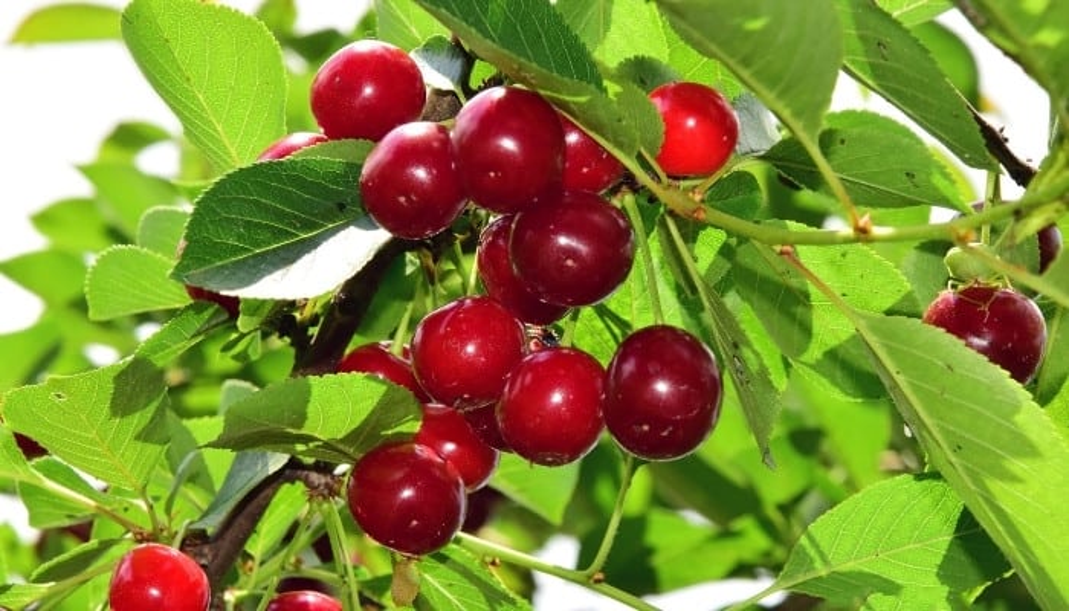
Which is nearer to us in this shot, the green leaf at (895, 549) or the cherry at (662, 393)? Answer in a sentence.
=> Comparing the green leaf at (895, 549) with the cherry at (662, 393), the nearer to the camera is the cherry.
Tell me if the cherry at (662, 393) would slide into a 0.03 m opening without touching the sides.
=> yes
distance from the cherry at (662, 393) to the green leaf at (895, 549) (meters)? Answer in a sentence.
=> In the real scene, the cherry at (662, 393) and the green leaf at (895, 549) are separated by 0.08 m, point to point.
